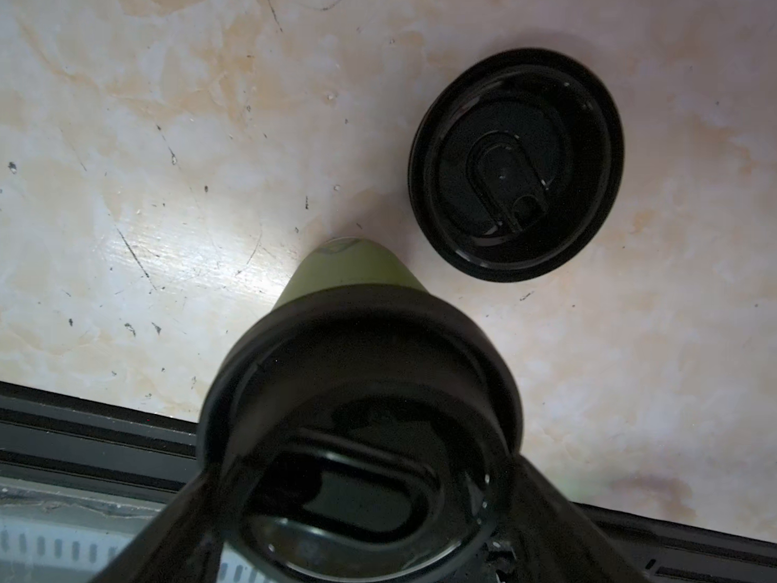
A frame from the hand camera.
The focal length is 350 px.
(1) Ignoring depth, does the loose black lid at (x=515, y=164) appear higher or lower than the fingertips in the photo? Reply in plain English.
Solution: In the photo, the loose black lid at (x=515, y=164) appears higher than the fingertips.
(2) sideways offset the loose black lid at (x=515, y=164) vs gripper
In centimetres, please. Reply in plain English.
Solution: The lateral move that lines the hand up with the loose black lid at (x=515, y=164) is 6.9 centimetres to the right.
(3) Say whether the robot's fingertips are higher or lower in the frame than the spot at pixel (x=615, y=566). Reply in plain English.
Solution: The robot's fingertips are higher in the frame.
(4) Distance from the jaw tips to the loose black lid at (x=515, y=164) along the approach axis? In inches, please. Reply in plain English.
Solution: The approach-axis offset between the TCP and the loose black lid at (x=515, y=164) is 4.4 inches.
